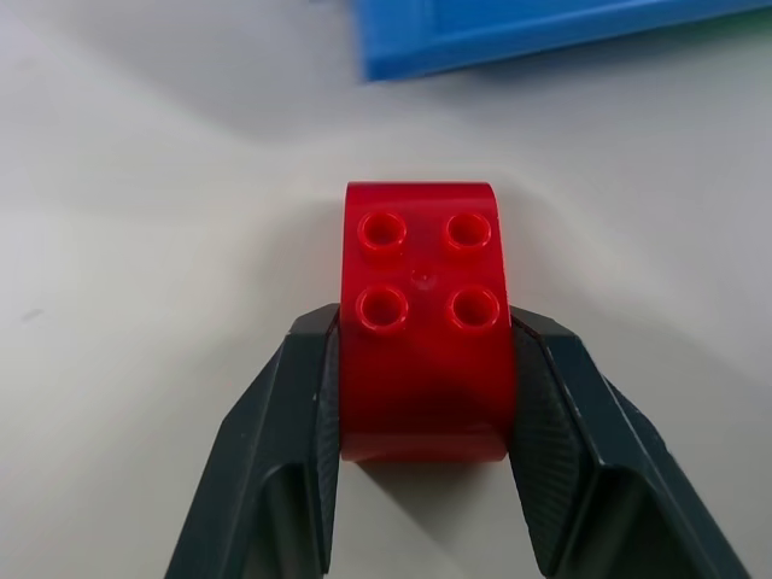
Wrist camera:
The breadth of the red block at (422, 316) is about 1.2in.
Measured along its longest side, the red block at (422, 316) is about 2.2in.
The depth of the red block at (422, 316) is 3.4in.
